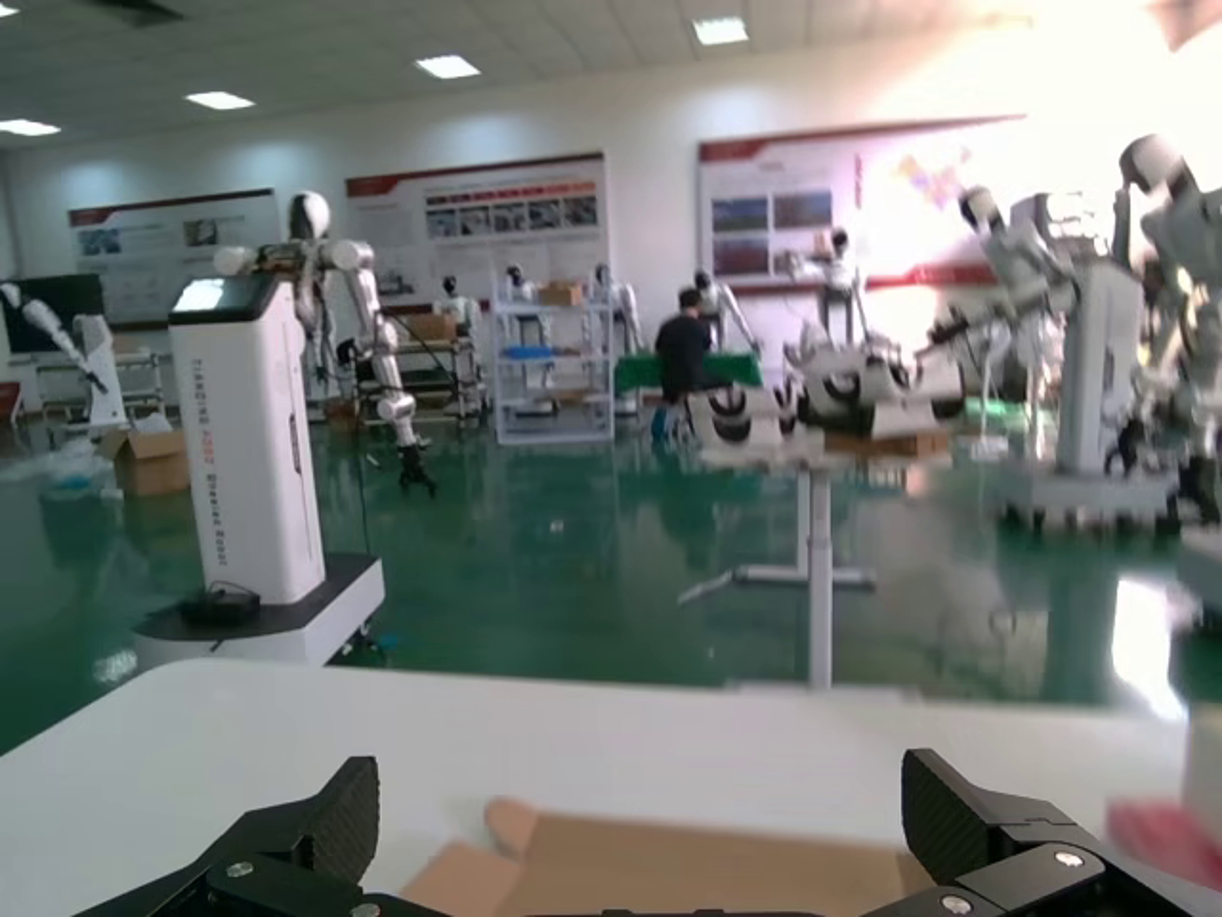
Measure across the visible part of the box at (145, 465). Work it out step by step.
True size ≈ 40.9 cm
Edge pixels: (145, 434), (145, 495)
Size in the image = 495 − 434 = 61 px
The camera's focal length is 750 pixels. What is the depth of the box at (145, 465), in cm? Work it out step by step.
Depth = focal length × true size ÷ size in the image = 750 × 40.9 ÷ 61 = 502.9 cm
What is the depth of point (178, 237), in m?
6.764
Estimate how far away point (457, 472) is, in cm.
523.3
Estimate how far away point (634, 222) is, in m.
6.589
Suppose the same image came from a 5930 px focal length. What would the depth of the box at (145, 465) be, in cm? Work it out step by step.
Depth = focal length × true size ÷ size in the image = 5930 × 40.9 ÷ 61 = 3976.0 cm
